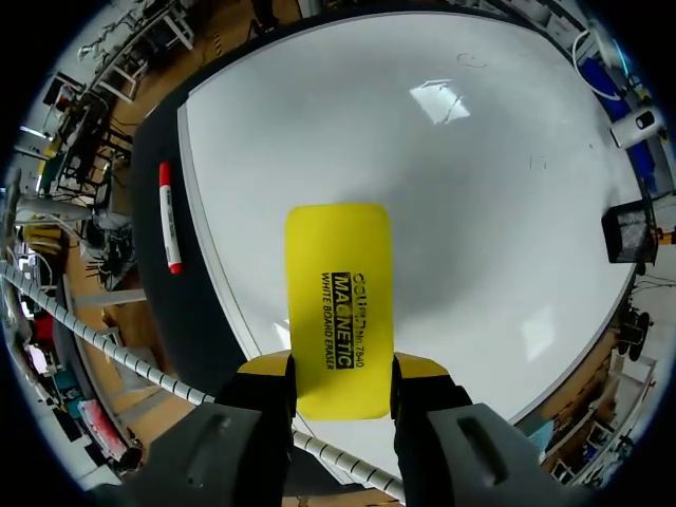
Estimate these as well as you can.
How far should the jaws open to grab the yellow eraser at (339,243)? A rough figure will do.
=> Roughly 0.04 m.
